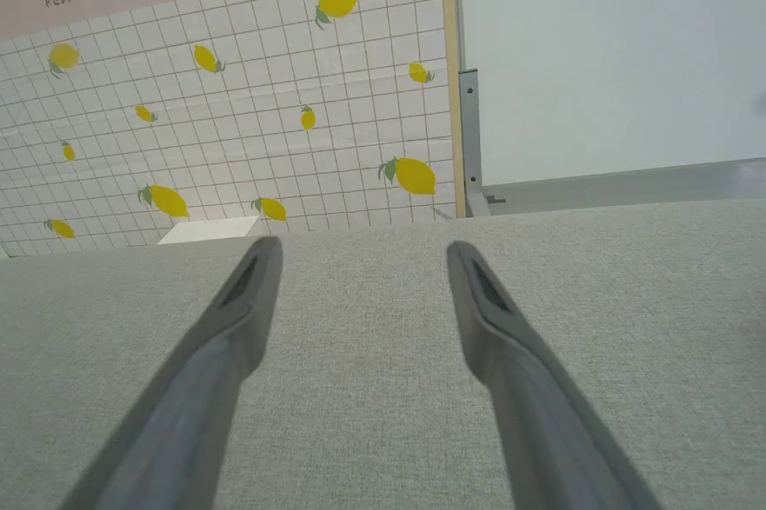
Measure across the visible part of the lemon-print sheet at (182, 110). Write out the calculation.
True span ≈ 47.9 cm
Edge pixels: (167, 2), (198, 219)
Span in pixels = √((198 − 167)² + (219 − 2)²) = 219 px
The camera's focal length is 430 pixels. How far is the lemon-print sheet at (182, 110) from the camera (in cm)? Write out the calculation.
Distance from the camera = focal length × true span ÷ span in pixels = 430 × 47.9 ÷ 219 = 94.1 cm
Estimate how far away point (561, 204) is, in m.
1.086
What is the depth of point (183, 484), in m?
0.060
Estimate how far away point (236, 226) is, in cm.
99.1
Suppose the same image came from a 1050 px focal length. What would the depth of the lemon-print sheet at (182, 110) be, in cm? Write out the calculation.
Distance from the camera = focal length × true span ÷ span in pixels = 1050 × 47.9 ÷ 219 = 229.7 cm
